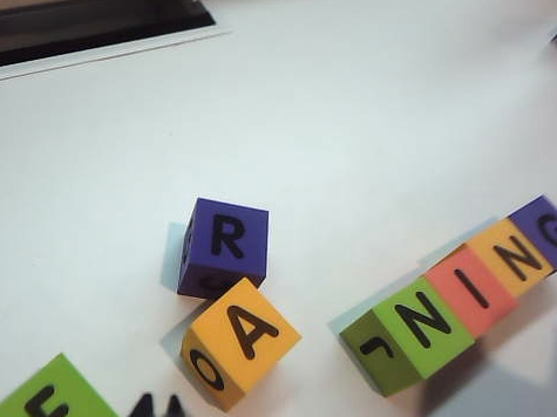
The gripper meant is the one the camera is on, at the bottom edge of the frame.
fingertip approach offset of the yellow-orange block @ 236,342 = 164 mm.
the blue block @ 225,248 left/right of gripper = Right.
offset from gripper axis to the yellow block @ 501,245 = Right 215 mm, down 133 mm.
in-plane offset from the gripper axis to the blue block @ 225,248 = Right 17 mm, down 109 mm.
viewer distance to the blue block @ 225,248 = 336 mm.
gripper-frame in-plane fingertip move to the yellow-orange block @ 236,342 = Right 22 mm, down 139 mm.
